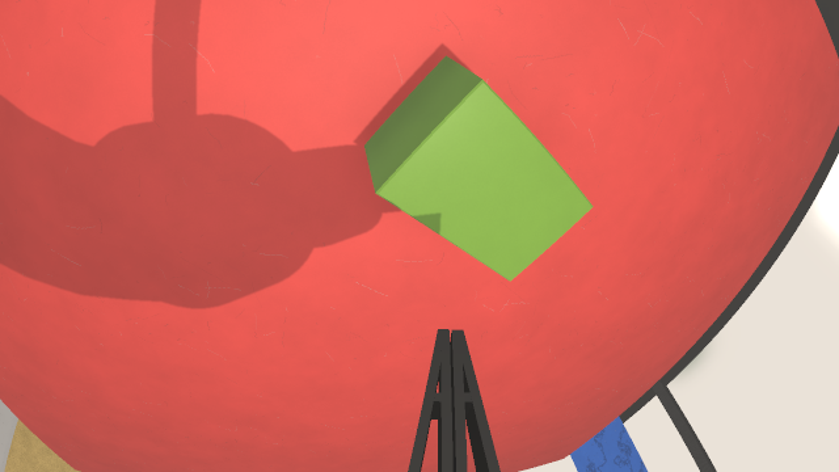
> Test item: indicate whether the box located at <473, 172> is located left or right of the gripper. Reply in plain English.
Right, no doubt.
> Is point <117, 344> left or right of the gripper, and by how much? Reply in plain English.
It comes to 10 inches left.
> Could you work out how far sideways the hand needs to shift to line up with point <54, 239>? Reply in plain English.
Maybe 10 inches left.
